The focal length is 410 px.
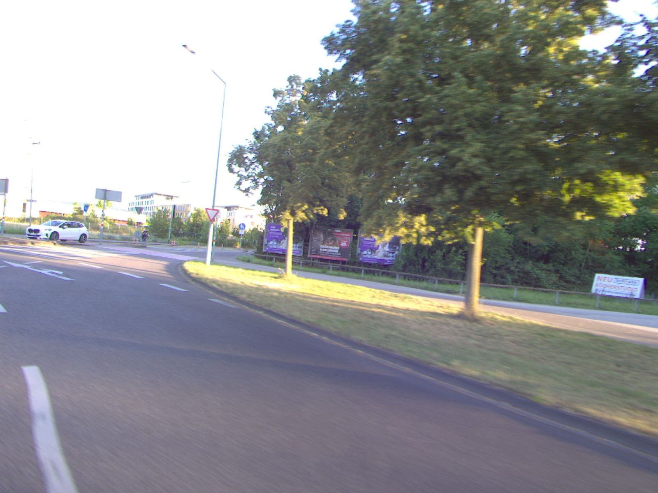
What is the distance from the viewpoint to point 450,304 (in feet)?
51.8

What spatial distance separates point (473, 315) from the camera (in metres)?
12.0

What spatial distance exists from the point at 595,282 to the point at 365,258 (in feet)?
57.5

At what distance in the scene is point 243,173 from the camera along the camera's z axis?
19.0m

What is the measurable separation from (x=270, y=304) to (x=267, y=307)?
243mm

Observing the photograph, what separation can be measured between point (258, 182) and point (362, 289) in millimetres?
6806

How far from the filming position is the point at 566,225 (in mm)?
7842

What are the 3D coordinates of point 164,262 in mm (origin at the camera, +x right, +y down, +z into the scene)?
(-9067, 856, 22960)

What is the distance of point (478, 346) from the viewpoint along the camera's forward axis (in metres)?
8.11

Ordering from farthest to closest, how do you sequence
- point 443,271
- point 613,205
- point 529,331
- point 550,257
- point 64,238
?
point 550,257 → point 64,238 → point 443,271 → point 529,331 → point 613,205

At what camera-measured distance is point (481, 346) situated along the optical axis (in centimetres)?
810

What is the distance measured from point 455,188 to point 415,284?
58.4 ft

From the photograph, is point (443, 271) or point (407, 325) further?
point (443, 271)

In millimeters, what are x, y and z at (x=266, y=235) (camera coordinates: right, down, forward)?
(-5597, -920, 37066)

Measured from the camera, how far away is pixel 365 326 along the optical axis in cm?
840

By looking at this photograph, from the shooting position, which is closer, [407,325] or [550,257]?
[407,325]

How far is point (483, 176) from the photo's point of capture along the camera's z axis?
796 centimetres

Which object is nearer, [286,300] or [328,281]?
[286,300]

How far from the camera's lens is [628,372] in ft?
24.4

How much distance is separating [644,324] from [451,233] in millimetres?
10039

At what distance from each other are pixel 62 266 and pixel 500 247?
88.9ft

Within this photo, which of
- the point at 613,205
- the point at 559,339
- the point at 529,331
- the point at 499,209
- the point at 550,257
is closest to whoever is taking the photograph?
the point at 499,209

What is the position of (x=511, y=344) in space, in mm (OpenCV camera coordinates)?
(4186, 2164, 9031)
